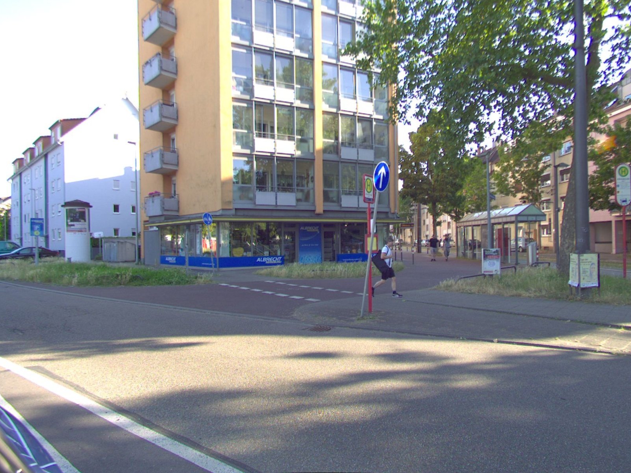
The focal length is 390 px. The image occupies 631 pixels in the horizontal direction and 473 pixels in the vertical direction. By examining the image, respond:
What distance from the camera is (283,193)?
74.9 feet

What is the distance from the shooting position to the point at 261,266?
21.7m

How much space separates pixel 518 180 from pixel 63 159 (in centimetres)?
4854

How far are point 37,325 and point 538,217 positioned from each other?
68.9 feet

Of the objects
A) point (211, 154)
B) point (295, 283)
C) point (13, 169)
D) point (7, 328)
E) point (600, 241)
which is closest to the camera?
point (7, 328)

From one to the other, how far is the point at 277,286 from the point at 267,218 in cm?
683

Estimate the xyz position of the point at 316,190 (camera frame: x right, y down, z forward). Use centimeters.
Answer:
(8, -248, 2192)

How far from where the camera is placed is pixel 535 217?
20.0 meters

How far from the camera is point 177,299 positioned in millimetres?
11585

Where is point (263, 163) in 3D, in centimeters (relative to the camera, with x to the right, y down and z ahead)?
(-291, -399, 2230)

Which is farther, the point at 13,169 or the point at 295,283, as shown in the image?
the point at 13,169

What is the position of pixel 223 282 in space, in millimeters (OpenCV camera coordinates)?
(-3684, 1791, 15943)

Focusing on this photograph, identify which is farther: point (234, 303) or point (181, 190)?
point (181, 190)

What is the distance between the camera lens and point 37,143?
5329 centimetres

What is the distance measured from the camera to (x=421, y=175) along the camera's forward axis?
34.8 m

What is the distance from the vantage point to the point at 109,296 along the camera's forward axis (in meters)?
12.6

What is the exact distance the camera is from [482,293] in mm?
11679

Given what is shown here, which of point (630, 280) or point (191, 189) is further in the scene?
point (191, 189)

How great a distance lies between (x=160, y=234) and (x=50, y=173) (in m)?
31.5

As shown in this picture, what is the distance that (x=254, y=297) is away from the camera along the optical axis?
11.8 metres

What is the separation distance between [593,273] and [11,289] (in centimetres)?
2000

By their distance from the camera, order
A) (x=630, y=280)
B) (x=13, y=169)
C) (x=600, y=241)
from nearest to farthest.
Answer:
1. (x=630, y=280)
2. (x=600, y=241)
3. (x=13, y=169)

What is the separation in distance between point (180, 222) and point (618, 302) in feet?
64.6
